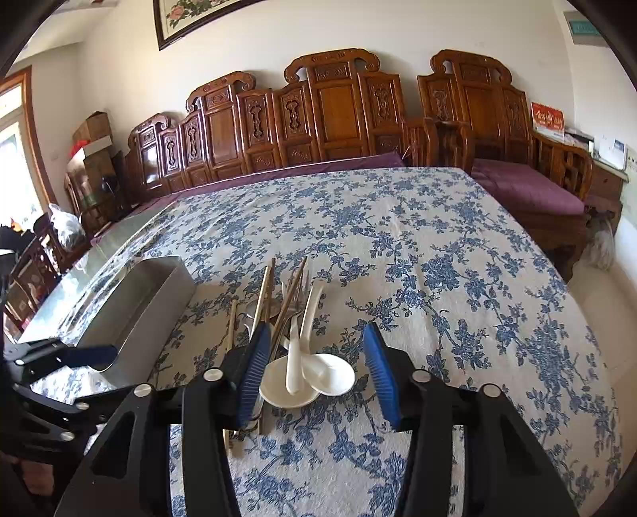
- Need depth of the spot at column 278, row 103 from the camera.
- Maybe 114.2 cm.
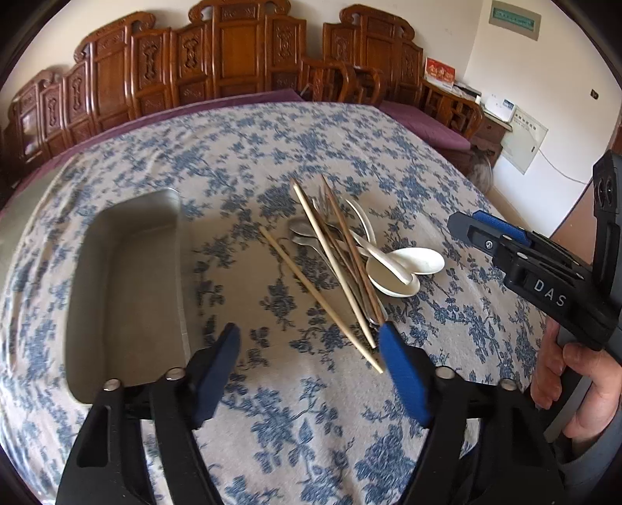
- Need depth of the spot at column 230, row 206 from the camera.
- Maybe 28.3 cm.
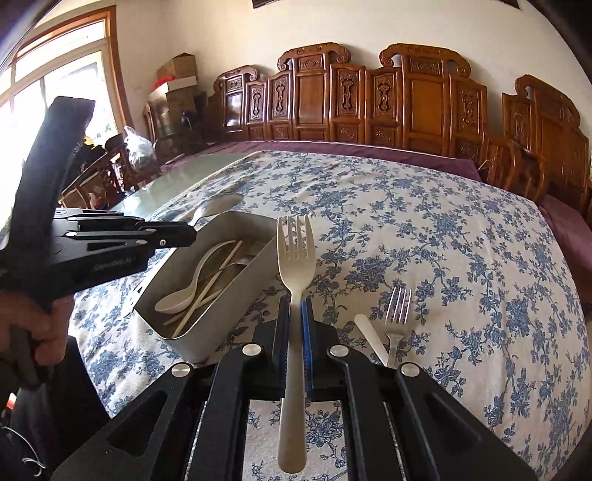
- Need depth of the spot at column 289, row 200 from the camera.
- Maybe 45.8 cm.
